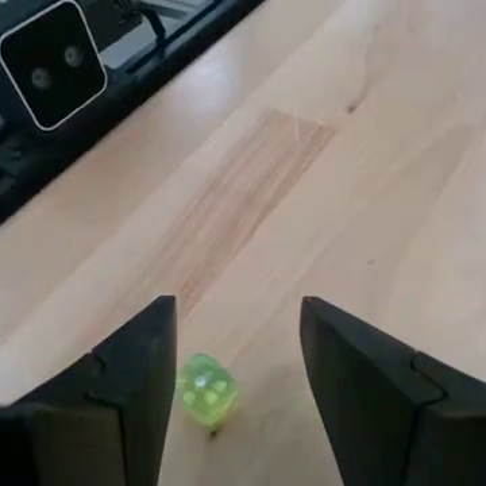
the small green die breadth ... 18 mm.
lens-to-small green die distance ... 122 mm.
